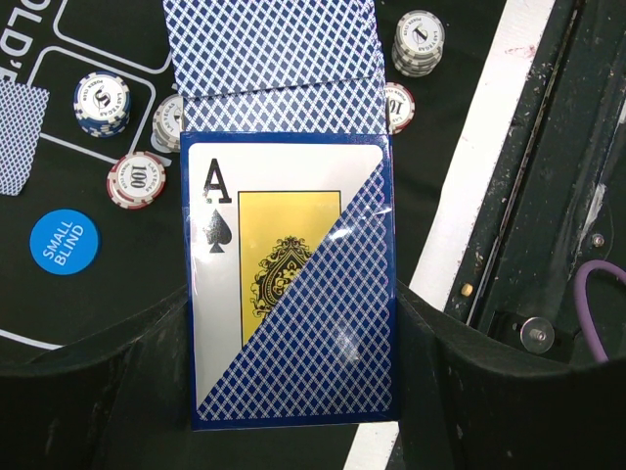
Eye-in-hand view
Rotate the picture 90 degrees clockwise. Does the deck seen at (293, 284) end up below or above the blue small-blind button seen at (64, 242)?
below
Nudge the blue small-blind button seen at (64, 242) a little rightward in the picture: are the deck seen at (293, 284) and the blue small-blind button seen at (64, 242) then further apart or closer together?
closer together
